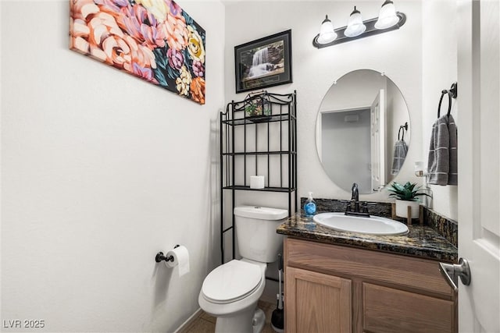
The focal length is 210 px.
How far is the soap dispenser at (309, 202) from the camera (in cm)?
153.7
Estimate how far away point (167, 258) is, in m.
1.31
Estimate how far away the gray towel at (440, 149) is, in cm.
96.0
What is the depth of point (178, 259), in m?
1.32
